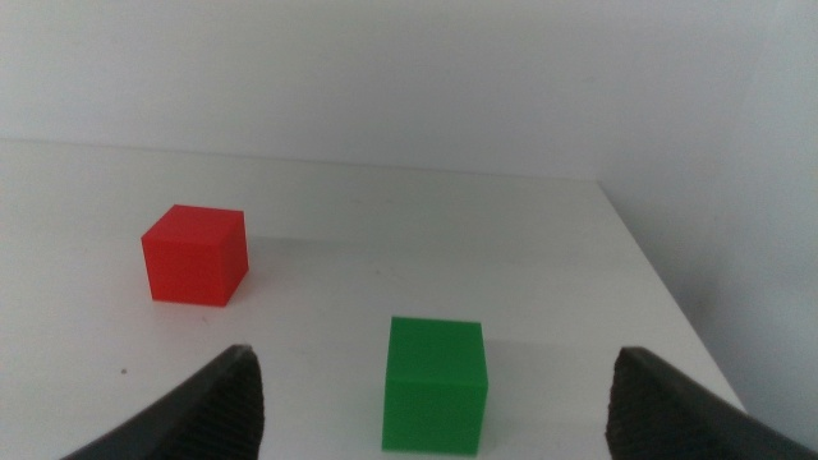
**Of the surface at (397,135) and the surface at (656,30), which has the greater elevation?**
The surface at (656,30).

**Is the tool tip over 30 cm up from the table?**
No.

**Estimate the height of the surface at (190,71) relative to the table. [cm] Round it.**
9 cm.

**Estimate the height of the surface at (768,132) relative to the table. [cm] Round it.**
9 cm.

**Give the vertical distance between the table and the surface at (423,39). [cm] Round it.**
14 cm.

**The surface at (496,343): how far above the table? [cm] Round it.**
0 cm.

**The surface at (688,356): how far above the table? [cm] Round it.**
0 cm.

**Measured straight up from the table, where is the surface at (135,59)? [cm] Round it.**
10 cm.

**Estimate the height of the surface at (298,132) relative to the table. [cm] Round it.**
3 cm.

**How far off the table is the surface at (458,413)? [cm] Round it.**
3 cm.

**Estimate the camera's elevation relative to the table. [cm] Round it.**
24 cm.

